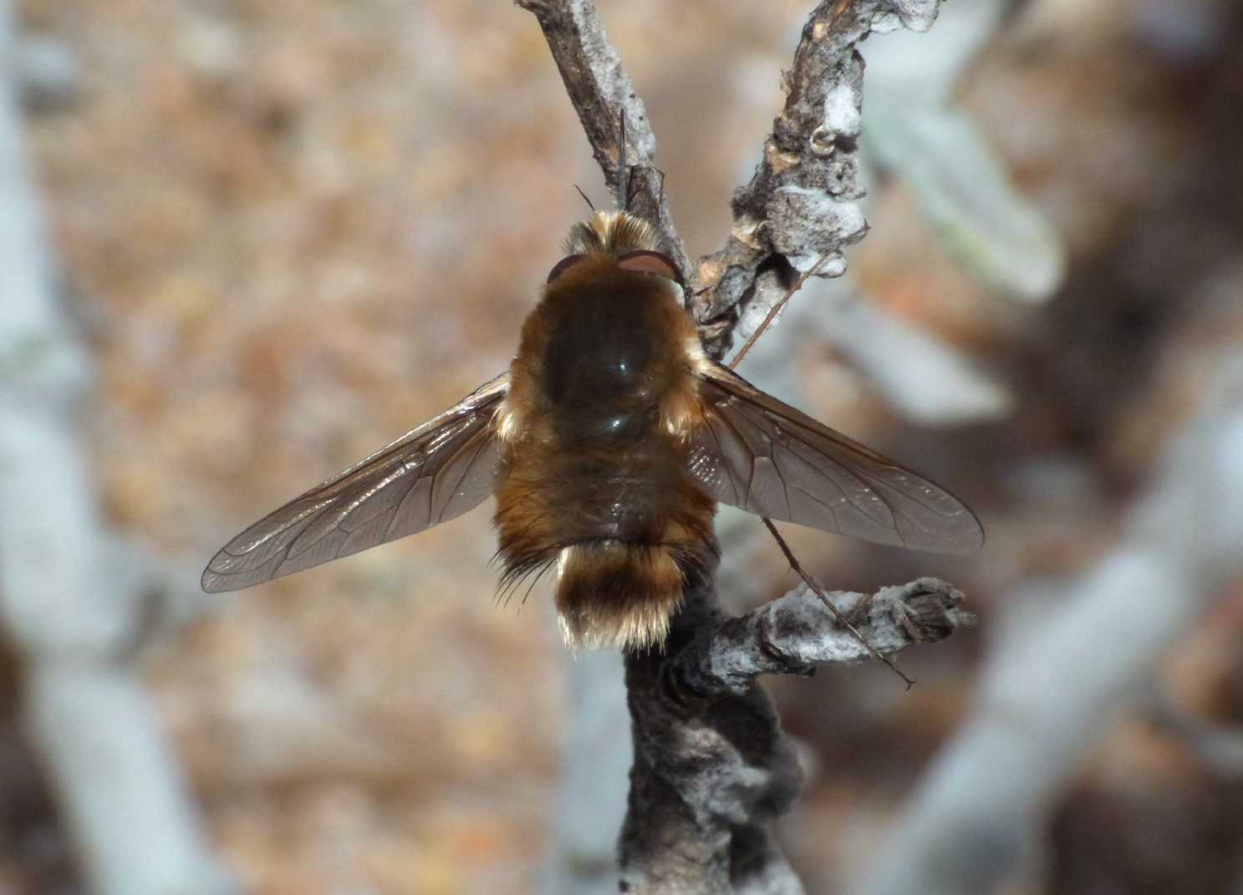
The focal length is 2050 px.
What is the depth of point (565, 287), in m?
0.06
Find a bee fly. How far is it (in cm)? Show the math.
Position in the image: (607, 462)
Edge pixels: (203, 573), (955, 498)
Span in pixels = √((955 − 203)² + (573 − 498)²) = 756 px
Real span ≈ 2.2 cm
Depth = focal length × real span / span in pixels = 2050 × 2.2 / 756 = 6.0 cm
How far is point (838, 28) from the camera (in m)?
0.05
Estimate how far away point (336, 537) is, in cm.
6.3
